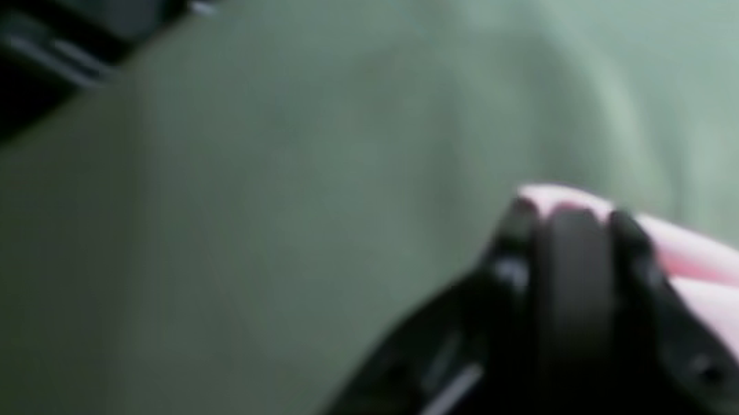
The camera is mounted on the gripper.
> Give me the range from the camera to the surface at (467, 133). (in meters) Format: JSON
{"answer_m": 0.339}
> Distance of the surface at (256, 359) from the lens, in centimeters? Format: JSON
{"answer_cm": 28.1}
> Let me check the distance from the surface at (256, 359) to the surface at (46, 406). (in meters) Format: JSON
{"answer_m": 0.070}
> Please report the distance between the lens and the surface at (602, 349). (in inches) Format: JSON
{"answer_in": 3.7}
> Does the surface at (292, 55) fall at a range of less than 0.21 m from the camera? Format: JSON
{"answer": false}
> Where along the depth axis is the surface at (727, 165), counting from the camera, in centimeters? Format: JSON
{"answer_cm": 31.1}
